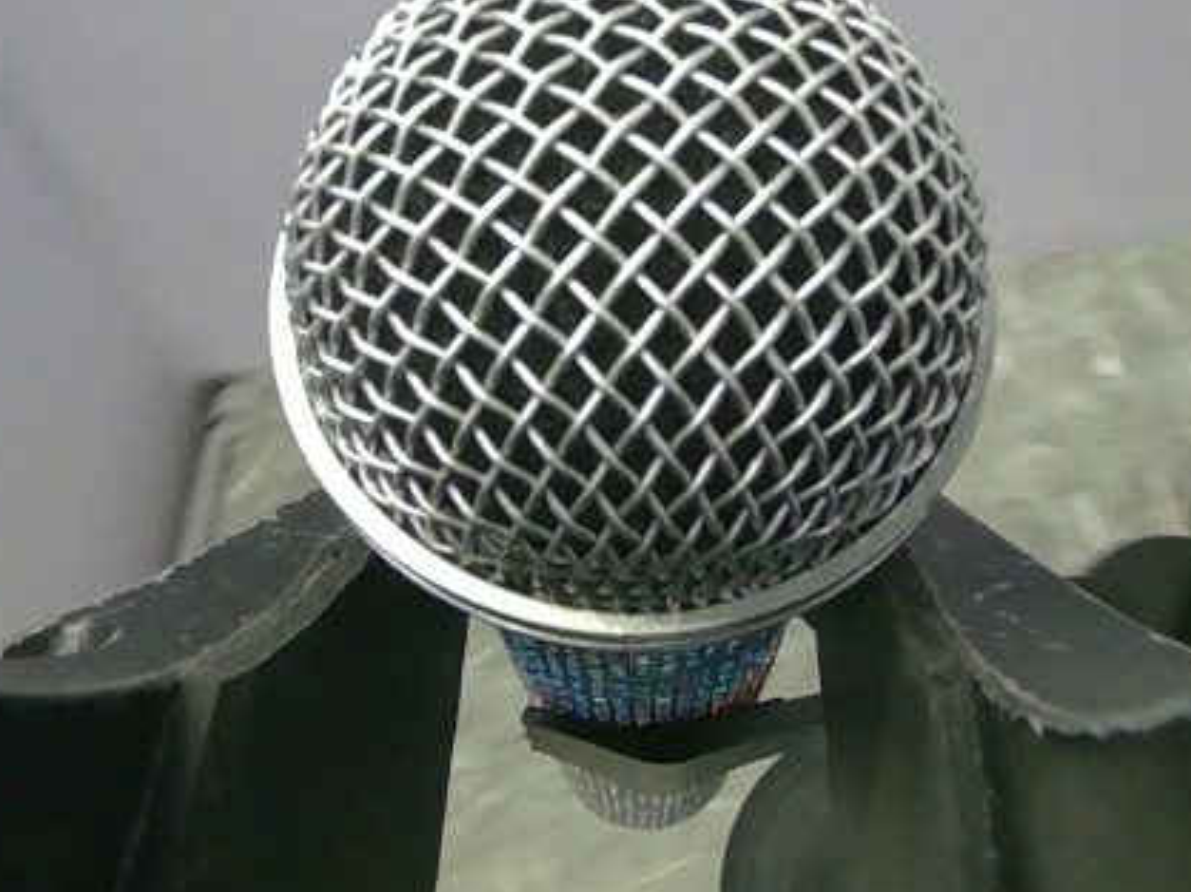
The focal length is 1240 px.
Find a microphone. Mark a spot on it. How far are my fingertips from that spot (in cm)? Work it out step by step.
Where the fingertips would meet: pixel (655, 417), depth ≈ 14.9 cm
Microphone: pixel (633, 266), depth ≈ 8.0 cm
Forward = object depth − fingertip depth = 8.0 − 14.9 = -6.9 cm
Right of the fingertips ≈ 0.1 cm
Down from the fingertips ≈ -1.8 cm
Total distance = √(forward² + right² + down²) = √((-6.9)² + 0.1² + (-1.8)²) = 7.1 cm
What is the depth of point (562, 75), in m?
0.08
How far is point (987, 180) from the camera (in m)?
0.71
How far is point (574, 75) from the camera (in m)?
0.09
